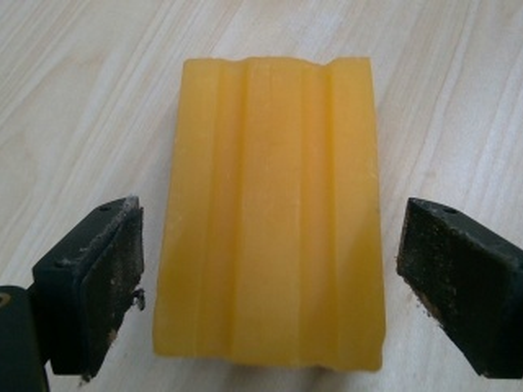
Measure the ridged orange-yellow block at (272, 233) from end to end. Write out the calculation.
True size ≈ 10.4 cm
Opposite edges: (267, 364), (281, 58)
Size in the image = √((281 - 267)² + (364 - 58)²) = 306 px
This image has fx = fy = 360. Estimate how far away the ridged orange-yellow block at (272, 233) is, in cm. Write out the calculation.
Depth = focal length × true size / size in the image = 360 × 10.4 / 306 = 12.2 cm
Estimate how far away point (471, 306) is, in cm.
7.2
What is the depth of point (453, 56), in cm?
16.0
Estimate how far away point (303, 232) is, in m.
0.11
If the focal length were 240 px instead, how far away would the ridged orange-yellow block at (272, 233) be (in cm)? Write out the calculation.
Depth = focal length × true size / size in the image = 240 × 10.4 / 306 = 8.2 cm
